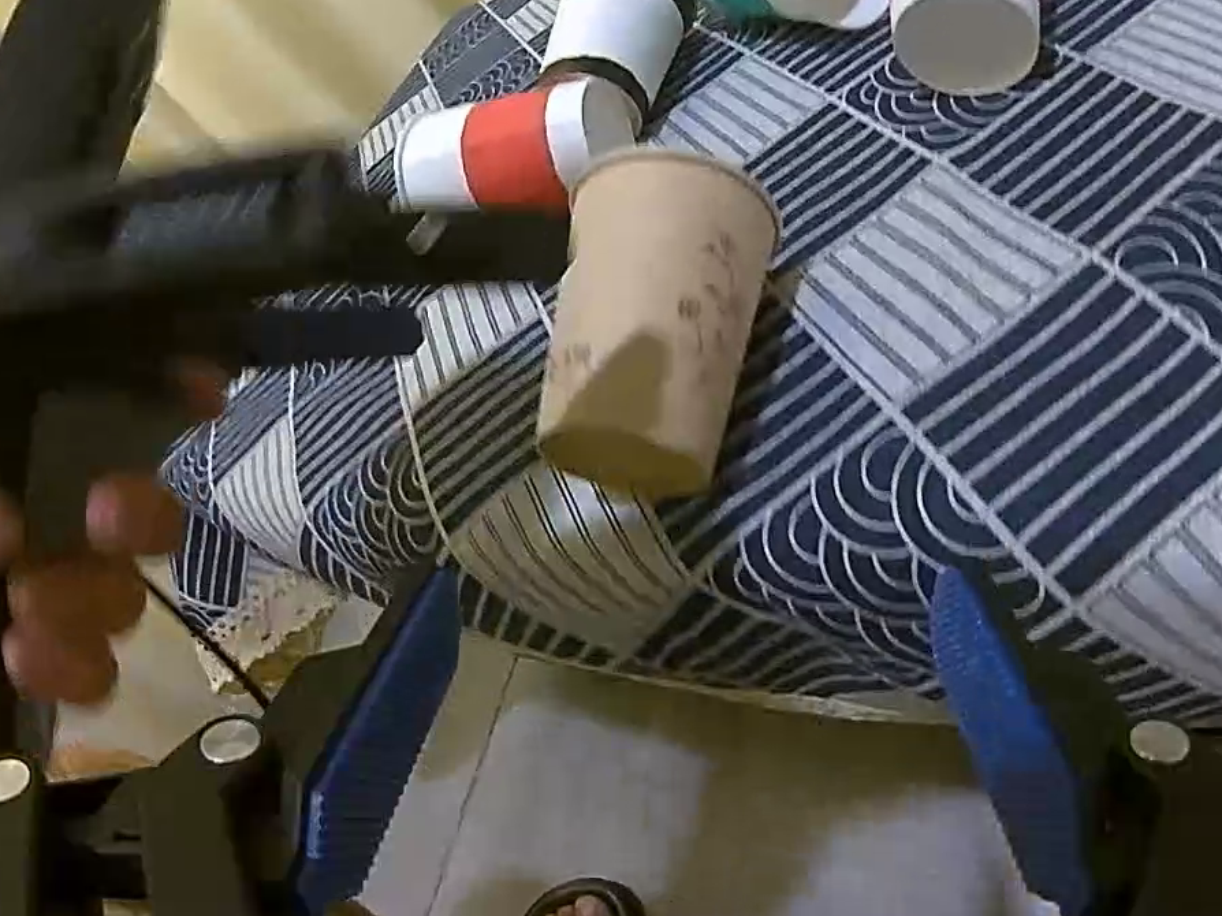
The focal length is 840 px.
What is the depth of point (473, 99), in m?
0.547
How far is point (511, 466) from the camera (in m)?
0.295
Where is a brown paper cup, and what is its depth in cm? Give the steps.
Pixel: (671, 233)
Opposite edges: (600, 485), (692, 154)
Size in the image = √((692 - 600)² + (485 - 154)²) = 344 px
True size ≈ 10.0 cm
Distance = focal length × true size / size in the image = 840 × 10.0 / 344 = 24.4 cm
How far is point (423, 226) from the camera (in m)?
0.154
